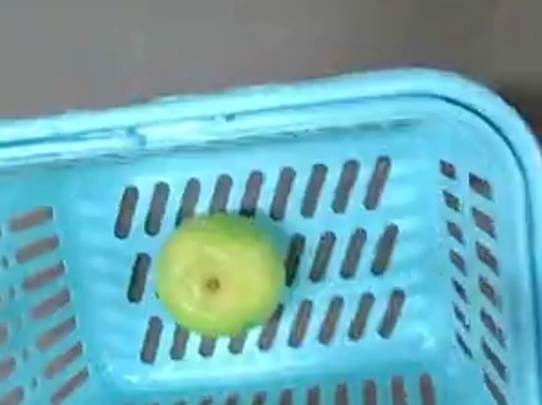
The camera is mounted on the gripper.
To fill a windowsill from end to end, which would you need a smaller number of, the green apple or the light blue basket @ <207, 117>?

The light blue basket.

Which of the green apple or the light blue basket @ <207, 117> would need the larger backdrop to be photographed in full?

The light blue basket.

